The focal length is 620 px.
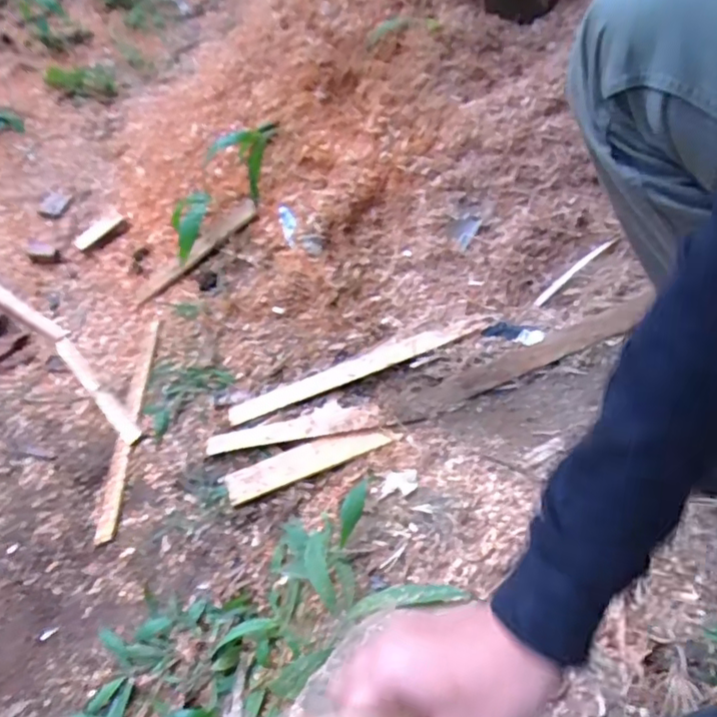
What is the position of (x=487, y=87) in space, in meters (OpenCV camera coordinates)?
(0.201, -0.424, 0.976)

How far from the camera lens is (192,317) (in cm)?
104.8

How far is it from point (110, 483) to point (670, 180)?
791 mm

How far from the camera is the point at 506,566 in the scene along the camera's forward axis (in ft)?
2.024

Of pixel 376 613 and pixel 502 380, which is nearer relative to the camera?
pixel 376 613

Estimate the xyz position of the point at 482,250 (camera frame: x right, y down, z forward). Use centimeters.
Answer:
(17.9, -15.6, 90.1)

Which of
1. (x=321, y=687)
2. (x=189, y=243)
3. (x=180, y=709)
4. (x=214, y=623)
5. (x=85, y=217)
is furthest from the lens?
(x=85, y=217)

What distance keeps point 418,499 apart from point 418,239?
0.415 meters

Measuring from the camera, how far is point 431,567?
648 mm

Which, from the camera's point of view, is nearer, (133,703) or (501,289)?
(133,703)

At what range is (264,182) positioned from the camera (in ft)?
3.789

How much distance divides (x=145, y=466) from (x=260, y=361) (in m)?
0.223

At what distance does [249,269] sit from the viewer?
1052 mm

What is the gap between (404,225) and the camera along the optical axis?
0.967 m

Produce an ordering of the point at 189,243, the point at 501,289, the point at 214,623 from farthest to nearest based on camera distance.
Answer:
the point at 189,243 → the point at 501,289 → the point at 214,623

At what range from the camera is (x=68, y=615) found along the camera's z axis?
767 mm

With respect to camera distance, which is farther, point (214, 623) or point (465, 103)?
point (465, 103)

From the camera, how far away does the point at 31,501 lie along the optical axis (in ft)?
3.053

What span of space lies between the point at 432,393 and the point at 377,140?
1.440 feet

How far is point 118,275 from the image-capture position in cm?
125.3

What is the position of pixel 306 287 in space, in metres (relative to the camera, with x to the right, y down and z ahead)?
(-0.081, -0.110, 0.972)

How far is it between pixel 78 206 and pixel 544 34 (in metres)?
1.091

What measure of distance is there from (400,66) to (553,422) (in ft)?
2.120
